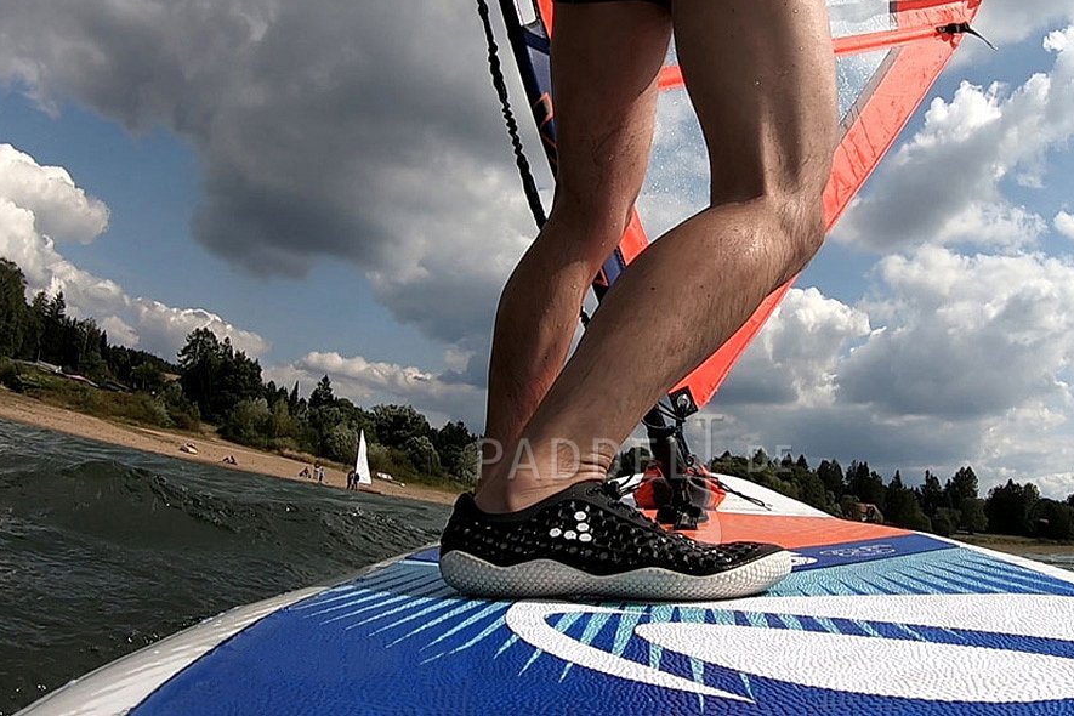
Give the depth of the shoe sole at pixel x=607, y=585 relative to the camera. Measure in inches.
Around 37.2 in.
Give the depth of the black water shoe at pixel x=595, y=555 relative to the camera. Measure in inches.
Around 36.8 in.
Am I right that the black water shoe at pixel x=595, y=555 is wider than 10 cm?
No.
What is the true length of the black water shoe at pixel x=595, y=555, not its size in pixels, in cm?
Around 25.9 cm.
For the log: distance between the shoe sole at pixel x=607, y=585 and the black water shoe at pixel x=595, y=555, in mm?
Around 28 mm.
